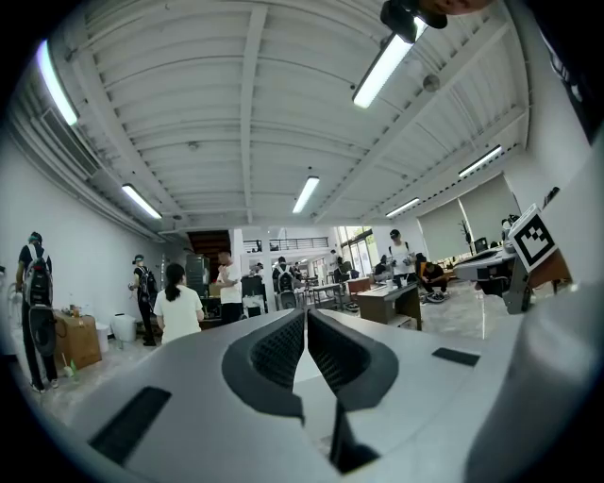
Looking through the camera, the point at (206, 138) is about 1.33 m away.
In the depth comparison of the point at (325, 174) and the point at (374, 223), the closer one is the point at (325, 174).
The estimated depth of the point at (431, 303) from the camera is 2.30 m.
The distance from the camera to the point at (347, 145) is 1.83 m.
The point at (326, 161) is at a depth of 2.14 m.
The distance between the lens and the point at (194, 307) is 1.02 m.
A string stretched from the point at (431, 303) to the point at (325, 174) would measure 3.47 m.
